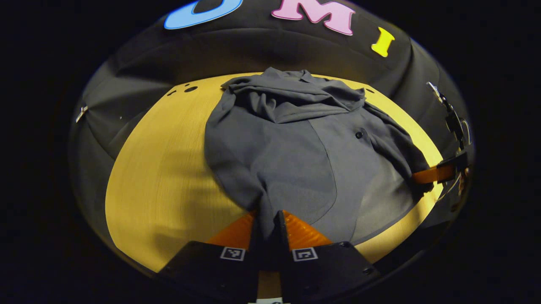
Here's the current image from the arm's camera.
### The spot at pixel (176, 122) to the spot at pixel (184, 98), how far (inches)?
Approximately 6.3 in

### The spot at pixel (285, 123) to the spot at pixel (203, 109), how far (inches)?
Approximately 8.1 in

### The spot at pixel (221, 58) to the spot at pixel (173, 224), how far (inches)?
Approximately 23.4 in

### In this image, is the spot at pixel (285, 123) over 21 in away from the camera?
No

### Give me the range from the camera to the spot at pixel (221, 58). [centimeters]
Approximately 37.1 cm

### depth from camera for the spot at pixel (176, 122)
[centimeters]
Approximately 25.2 cm

